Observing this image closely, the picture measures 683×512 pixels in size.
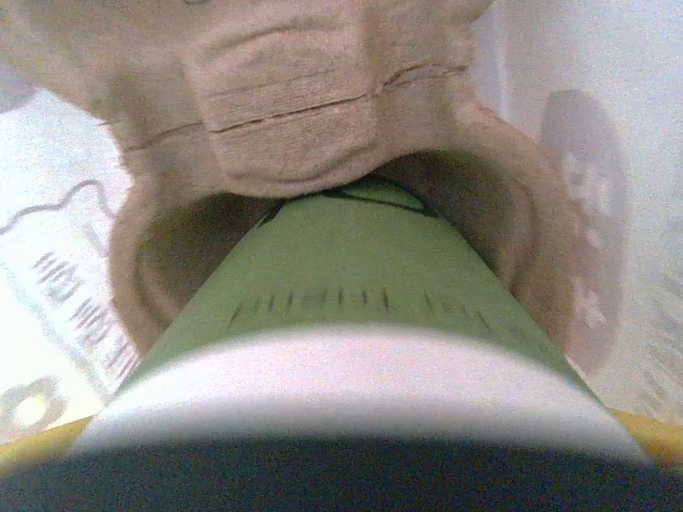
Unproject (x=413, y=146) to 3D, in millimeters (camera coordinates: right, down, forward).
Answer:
(14, -22, 85)

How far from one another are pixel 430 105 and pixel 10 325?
6.29 inches

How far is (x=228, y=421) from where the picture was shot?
48 mm

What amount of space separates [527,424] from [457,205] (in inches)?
2.44

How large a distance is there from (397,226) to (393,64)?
3.0 cm

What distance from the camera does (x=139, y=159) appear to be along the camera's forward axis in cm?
8.6

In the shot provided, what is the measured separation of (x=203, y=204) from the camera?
0.316 ft

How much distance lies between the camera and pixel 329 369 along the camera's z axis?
5.1 cm

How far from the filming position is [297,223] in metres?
0.080

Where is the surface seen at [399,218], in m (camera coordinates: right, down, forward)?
(0.011, -0.008, 0.084)

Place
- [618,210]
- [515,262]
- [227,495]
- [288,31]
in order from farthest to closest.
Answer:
[618,210]
[515,262]
[288,31]
[227,495]

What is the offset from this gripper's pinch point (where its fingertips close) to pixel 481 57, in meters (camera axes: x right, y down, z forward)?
(0.033, -0.085, 0.010)

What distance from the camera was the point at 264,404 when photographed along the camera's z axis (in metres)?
0.048

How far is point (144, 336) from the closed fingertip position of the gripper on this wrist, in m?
0.056

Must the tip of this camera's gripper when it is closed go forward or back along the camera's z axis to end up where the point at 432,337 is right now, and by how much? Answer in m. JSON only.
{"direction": "back", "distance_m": 0.037}

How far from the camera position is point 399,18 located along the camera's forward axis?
0.073 meters

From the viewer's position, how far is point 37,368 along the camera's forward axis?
0.512ft

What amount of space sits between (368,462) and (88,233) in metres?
0.119

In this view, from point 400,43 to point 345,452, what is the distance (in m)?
0.068

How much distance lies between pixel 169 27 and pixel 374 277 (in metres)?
0.063

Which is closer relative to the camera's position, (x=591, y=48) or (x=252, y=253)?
(x=252, y=253)

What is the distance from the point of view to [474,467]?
0.046m

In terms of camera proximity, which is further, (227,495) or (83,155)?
(83,155)

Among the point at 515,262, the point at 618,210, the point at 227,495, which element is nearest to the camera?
the point at 227,495

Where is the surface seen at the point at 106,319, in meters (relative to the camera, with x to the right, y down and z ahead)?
(-0.083, 0.022, 0.144)

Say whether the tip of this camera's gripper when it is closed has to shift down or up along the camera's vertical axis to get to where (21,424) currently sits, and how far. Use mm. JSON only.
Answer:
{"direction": "down", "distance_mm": 34}

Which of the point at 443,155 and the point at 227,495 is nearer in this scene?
the point at 227,495
